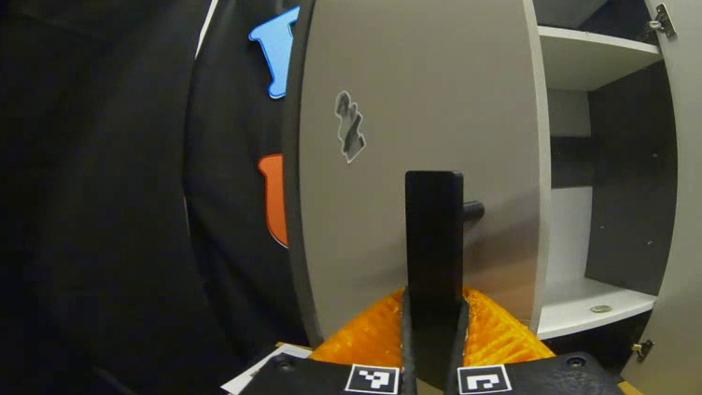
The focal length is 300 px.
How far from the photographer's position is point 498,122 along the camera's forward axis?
0.373 ft

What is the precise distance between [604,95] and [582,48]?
0.248 metres

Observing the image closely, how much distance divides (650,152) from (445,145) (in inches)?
16.70

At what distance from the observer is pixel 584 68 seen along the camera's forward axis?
314mm

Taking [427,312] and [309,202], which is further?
[309,202]

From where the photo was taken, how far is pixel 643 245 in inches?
12.00

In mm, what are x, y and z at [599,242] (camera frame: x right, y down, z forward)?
(502, 131, 460)

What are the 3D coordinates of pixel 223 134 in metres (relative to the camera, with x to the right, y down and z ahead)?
(-0.368, -0.178, 0.772)

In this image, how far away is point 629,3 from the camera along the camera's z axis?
8.20 inches

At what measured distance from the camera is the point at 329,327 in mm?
294

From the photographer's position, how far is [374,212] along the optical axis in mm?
195

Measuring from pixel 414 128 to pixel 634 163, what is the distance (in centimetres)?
46.0

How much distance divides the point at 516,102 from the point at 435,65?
0.174 ft

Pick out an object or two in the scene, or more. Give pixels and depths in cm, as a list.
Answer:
- shoe cabinet (591, 61): 27.6 cm

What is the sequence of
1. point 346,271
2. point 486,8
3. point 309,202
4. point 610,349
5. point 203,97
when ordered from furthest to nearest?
1. point 203,97
2. point 610,349
3. point 309,202
4. point 346,271
5. point 486,8

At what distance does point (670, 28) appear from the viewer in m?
0.146

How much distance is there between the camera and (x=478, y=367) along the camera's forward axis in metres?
0.065

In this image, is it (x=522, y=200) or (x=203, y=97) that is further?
(x=203, y=97)
